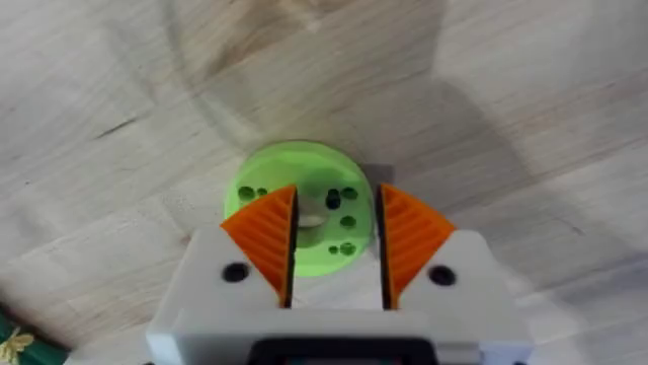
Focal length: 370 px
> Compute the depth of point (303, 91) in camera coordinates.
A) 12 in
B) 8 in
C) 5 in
B
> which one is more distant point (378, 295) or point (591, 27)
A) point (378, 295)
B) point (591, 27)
A
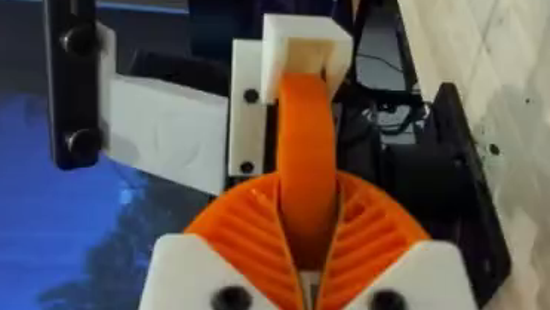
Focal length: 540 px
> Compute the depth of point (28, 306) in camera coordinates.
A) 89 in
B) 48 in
A
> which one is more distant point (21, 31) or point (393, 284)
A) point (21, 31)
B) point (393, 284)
A
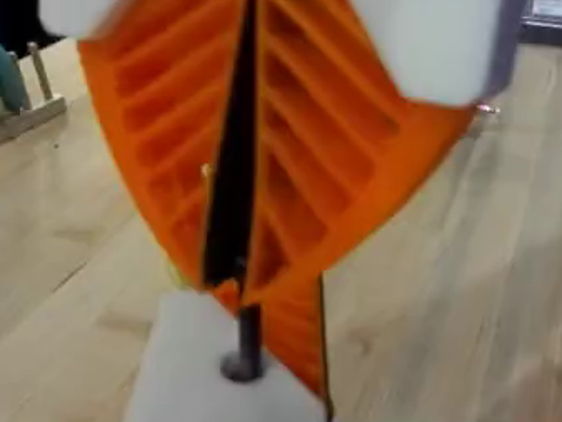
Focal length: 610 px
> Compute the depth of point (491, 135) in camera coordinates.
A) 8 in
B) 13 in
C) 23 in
C
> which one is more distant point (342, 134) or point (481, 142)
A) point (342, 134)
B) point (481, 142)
B
